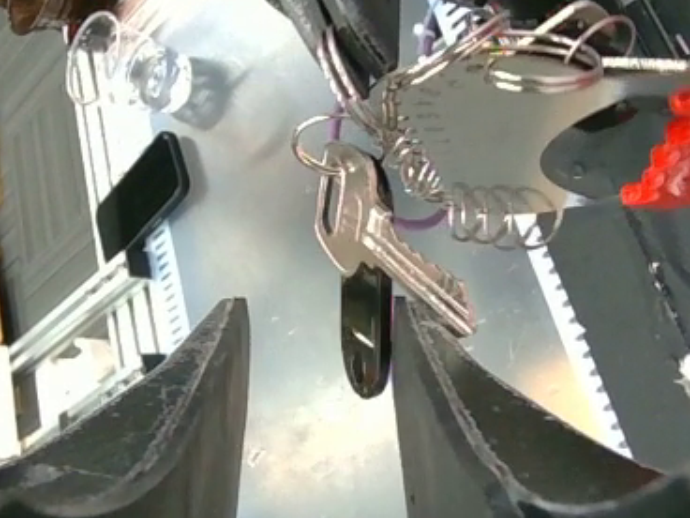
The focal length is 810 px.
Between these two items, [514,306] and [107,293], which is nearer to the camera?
[514,306]

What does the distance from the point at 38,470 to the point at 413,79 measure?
98mm

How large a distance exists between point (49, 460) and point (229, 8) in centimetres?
72.7

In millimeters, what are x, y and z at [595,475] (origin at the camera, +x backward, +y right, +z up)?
(-73, 22, -19)

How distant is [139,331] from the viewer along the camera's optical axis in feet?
2.587

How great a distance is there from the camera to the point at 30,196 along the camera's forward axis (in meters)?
2.674

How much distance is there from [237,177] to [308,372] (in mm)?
194

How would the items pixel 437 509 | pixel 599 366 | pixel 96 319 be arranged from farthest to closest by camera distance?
pixel 96 319 → pixel 599 366 → pixel 437 509

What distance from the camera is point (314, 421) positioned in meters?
0.623

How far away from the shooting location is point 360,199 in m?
0.145

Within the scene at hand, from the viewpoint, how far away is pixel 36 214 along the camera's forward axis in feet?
8.624

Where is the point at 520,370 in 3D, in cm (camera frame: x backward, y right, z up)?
(-51.0, 10.9, -6.9)

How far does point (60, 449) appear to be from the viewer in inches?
3.31

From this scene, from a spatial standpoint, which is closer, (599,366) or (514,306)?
(599,366)

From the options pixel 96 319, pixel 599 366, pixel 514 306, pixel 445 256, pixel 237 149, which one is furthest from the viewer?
pixel 96 319

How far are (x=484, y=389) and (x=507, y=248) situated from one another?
43.1cm

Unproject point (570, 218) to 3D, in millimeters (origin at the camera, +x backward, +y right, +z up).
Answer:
(-494, 137, 25)

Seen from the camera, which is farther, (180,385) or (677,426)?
(677,426)

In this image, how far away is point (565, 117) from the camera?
155mm

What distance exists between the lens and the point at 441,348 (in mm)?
117

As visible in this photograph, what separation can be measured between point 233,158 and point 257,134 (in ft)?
0.116

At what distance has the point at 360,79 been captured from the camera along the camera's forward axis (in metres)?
0.150

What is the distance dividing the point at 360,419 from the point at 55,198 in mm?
2190
